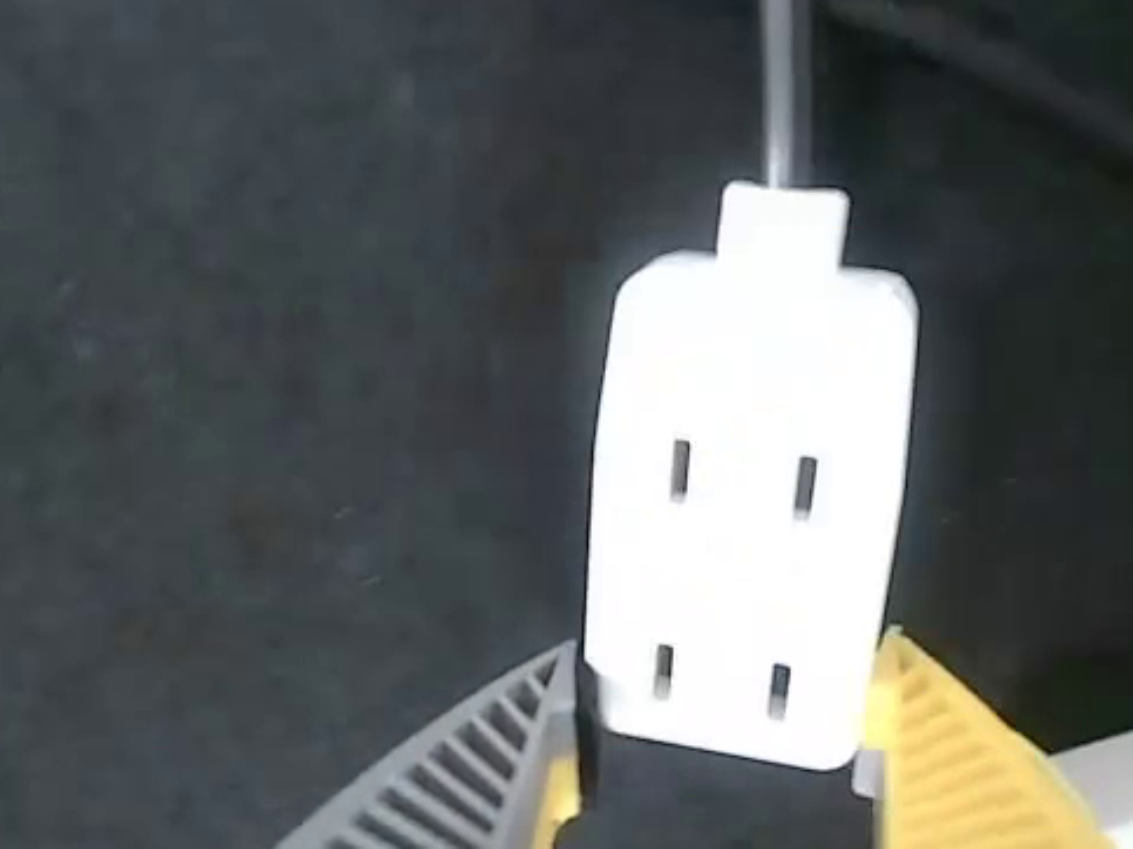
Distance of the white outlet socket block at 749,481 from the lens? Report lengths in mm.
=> 101 millimeters.
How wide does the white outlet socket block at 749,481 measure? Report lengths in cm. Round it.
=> 3 centimeters.
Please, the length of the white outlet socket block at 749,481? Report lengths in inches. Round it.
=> 2 inches.
